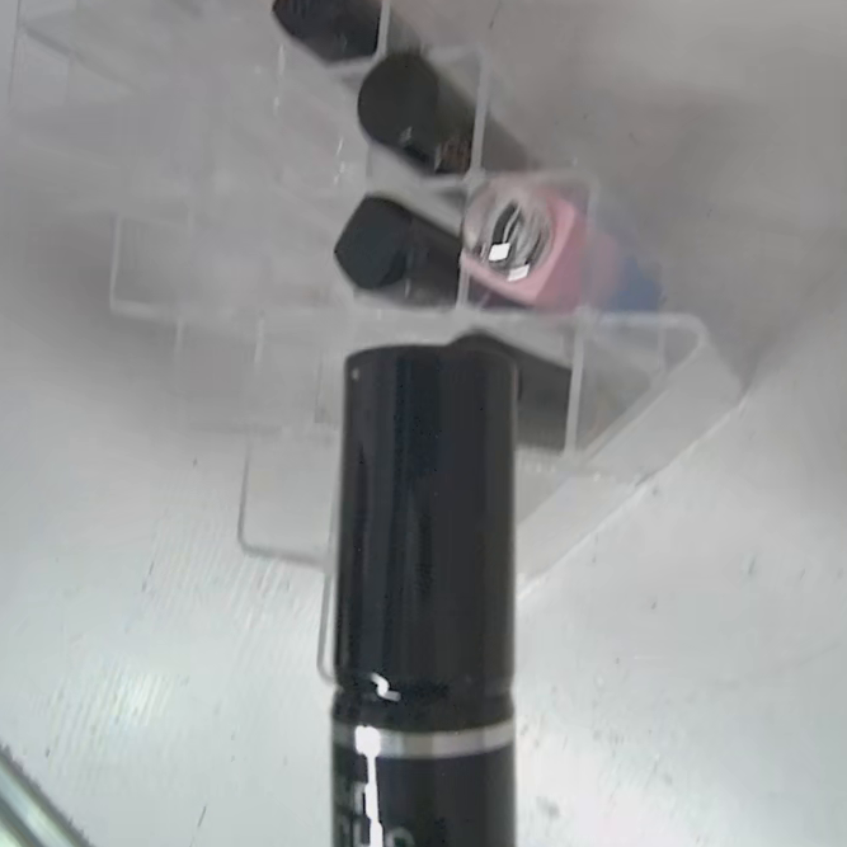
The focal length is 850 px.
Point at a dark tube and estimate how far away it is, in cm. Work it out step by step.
Pixel: (427, 466)
Endpoints: (333, 742), (512, 742)
Span in pixels = 512 - 333 = 179 px
True span ≈ 2.0 cm
Distance from the camera = focal length × true span / span in pixels = 850 × 2.0 / 179 = 9.5 cm
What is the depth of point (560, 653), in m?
0.231
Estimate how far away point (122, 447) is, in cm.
31.7
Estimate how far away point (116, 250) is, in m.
0.327
